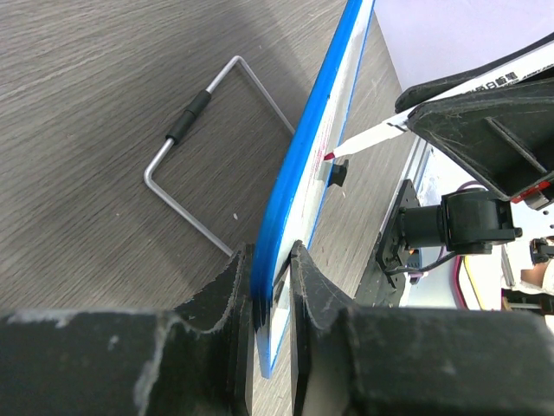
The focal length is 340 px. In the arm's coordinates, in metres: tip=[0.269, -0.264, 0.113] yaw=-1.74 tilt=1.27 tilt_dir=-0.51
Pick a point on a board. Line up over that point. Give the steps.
Board: at (297, 197)
Spot straight below the gripper: (153, 264)
Offset right in the picture ~ -0.026 m, after correcting for the viewing angle (in raw pixels, the point is right of the landing spot)
Offset up in the picture ~ 0.013 m
Picture right, in the arm's axes = (cos(yaw), sin(yaw)) = (cos(-1.74), sin(-1.74)) = (-0.168, -0.986)
Picture up, in the arm's axes = (-sin(yaw), cos(yaw)) = (0.986, -0.168)
Move = offset right * picture right + offset up * picture up = -0.026 * (-0.168, -0.986) + 0.013 * (0.986, -0.168) = (0.017, 0.023) m
Goal = tip + move = (0.269, -0.264) + (0.017, 0.023) = (0.286, -0.241) m
Distance to move = sqrt(0.017**2 + 0.023**2) = 0.029 m
Lined up already (within 0.02 m)? 0.029 >= 0.02, so no
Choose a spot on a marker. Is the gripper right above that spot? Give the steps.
Marker: at (535, 61)
Spot straight below the gripper: (153, 264)
Offset right in the picture ~ 0.082 m
Offset up in the picture ~ 0.092 m
Picture right, in the arm's axes = (cos(yaw), sin(yaw)) = (cos(-1.74), sin(-1.74)) = (-0.168, -0.986)
Picture up, in the arm's axes = (-sin(yaw), cos(yaw)) = (0.986, -0.168)
Move = offset right * picture right + offset up * picture up = 0.082 * (-0.168, -0.986) + 0.092 * (0.986, -0.168) = (0.077, -0.096) m
Goal = tip + move = (0.269, -0.264) + (0.077, -0.096) = (0.346, -0.360) m
Distance to move = sqrt(0.077**2 + (-0.096)**2) = 0.123 m
Lined up (within 0.02 m)? 0.123 >= 0.02, so no
